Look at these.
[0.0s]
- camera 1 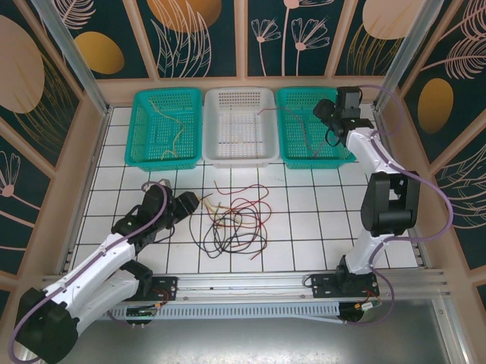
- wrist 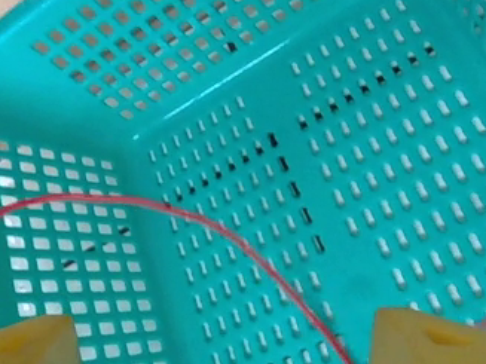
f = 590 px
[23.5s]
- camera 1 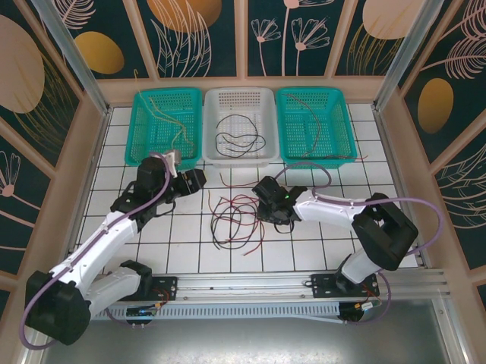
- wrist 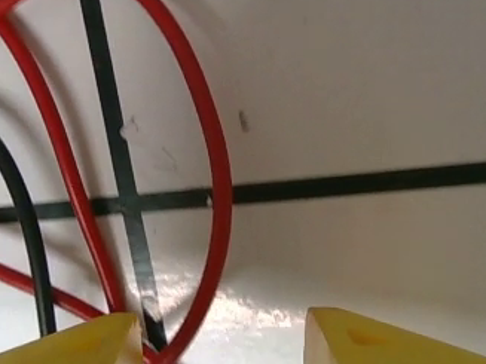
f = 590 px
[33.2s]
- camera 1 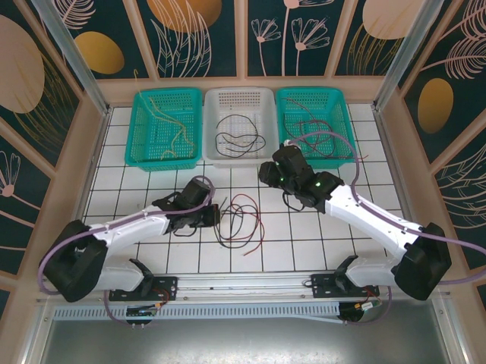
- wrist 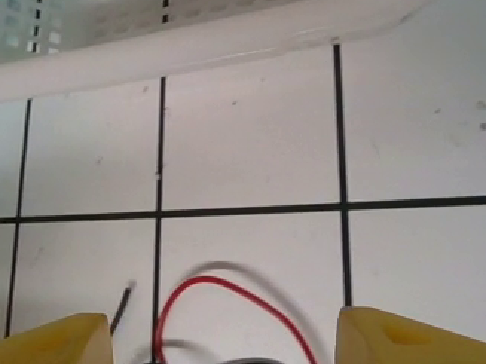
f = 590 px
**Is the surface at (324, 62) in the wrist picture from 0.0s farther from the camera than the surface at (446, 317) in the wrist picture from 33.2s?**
Yep

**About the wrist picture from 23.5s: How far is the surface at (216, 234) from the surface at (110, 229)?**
Approx. 22 mm

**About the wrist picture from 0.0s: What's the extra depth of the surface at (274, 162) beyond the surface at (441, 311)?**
Approx. 51 mm

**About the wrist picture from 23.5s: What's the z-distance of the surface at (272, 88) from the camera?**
Approx. 102 mm

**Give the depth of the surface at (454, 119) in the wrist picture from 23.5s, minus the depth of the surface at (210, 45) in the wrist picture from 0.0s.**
-215 mm

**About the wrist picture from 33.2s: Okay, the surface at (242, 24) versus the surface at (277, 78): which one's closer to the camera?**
The surface at (242, 24)

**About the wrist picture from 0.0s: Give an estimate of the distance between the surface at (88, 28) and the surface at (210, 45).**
Approx. 66 mm

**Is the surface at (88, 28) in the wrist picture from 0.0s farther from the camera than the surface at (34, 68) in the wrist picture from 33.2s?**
Yep

